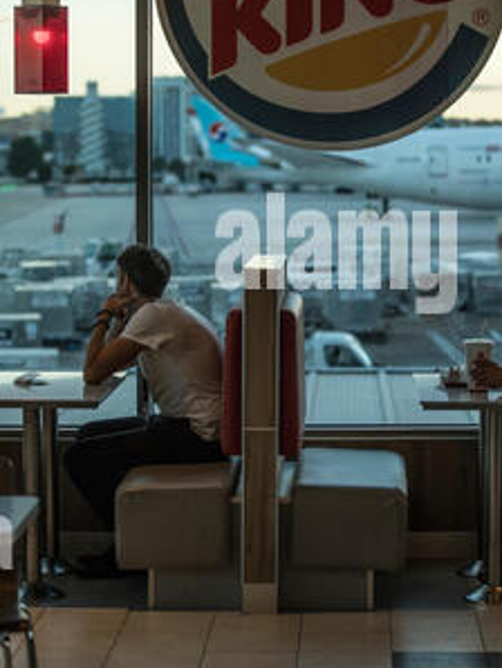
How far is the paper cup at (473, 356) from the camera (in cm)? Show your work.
Endpoints: (472, 338), (474, 388)
Actual size ≈ 18.3 cm
Apparent size = sqrt((474 - 472)^2 + (388 - 338)^2) = 50 px
Focal length ≈ 1440 px
Distance from the camera = focal length * actual size / apparent size = 1440 * 18.3 / 50 = 527.0 cm
